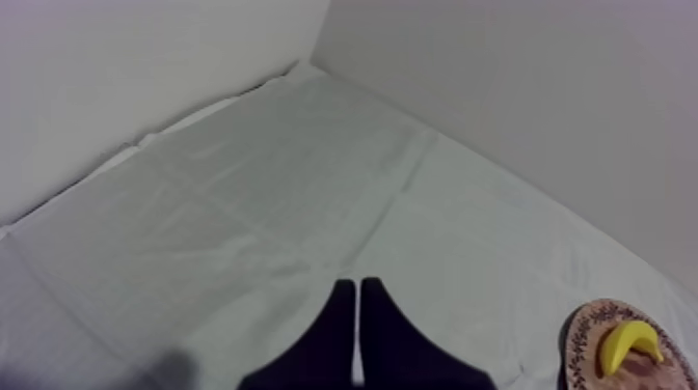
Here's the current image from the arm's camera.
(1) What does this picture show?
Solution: A dark two-fingered gripper is over a surface covered in pale cloth, with a yellow banana on a round patterned plate near one corner.
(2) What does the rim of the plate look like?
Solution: A dark, busy pattern
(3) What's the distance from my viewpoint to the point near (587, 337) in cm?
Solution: 40.3 cm
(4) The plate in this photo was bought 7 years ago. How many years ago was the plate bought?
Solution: The plate was bought 7 years ago.
